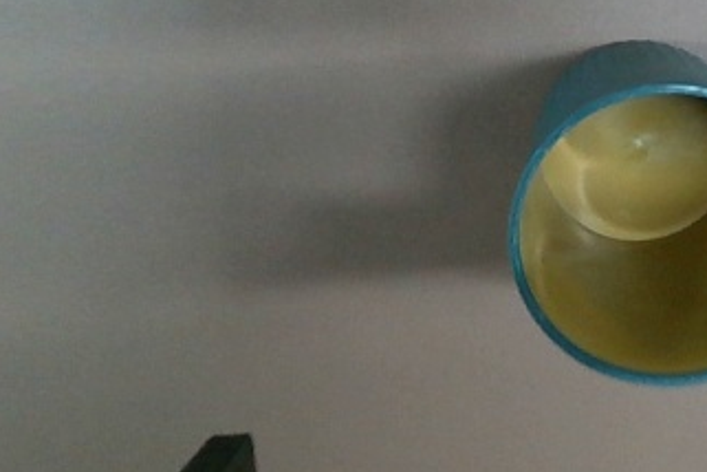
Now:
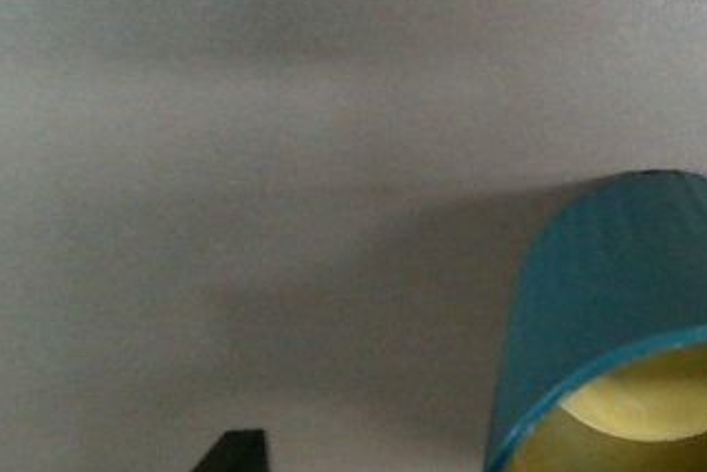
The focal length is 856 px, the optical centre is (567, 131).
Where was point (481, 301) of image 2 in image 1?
[509, 143]
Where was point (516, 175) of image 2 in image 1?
[532, 49]
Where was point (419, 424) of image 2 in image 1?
[466, 237]
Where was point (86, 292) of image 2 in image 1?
[226, 143]
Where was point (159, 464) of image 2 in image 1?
[279, 271]
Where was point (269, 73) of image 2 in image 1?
out of view
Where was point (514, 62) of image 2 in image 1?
out of view
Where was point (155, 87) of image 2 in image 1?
out of view
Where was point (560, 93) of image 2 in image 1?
out of view
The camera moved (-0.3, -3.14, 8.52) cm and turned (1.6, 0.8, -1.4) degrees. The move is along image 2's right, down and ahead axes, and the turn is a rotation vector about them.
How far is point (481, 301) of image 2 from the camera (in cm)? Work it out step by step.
Same point in image 1: (509, 143)
Lens distortion: small
With the camera's turn undone = (509, 143) rotated by (-1.6, -0.8, 1.4) degrees = (496, 165)
Shift in y = 165 - 301 = -136 px
Pixels from centre = 165 - 131 = 34 px
Depth = (focal length * move down - pixels from centre * move ahead) / shift = (856 * (-3.14) - 34 * 8.52) / (-136) = (-2687.84 - 289.68) / (-136) = -2977.52 / (-136) = 21.9 cm
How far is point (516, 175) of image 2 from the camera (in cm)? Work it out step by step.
Same point in image 1: (532, 49)
Lens distortion: small
With the camera's turn undone = (532, 49) rotated by (-1.6, -0.8, 1.4) degrees = (522, 72)
Shift in y = 72 - 175 = -103 px
Pixels from centre = 72 - 131 = -59 px
Depth = (focal length * move down - pixels from centre * move ahead) / shift = (856 * (-3.14) - (-59) * 8.52) / (-103) = (-2687.84 - (-502.68)) / (-103) = -2185.16 / (-103) = 21.2 cm
